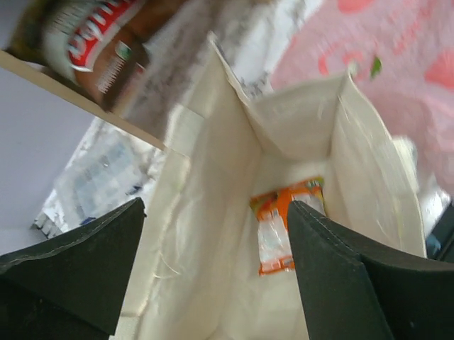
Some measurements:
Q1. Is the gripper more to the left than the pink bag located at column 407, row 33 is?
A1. Yes

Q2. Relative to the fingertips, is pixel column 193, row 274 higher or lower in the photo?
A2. In the photo, pixel column 193, row 274 appears lower than the fingertips.

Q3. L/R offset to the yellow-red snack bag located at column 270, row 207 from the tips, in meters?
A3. Estimate: 0.074 m right.

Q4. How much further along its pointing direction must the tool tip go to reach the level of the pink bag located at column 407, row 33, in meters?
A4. It's 0.255 m.

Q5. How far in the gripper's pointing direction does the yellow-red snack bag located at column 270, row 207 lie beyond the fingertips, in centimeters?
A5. Estimated 16.6 cm.

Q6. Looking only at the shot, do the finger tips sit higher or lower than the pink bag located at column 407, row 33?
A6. The finger tips are lower in the shot.

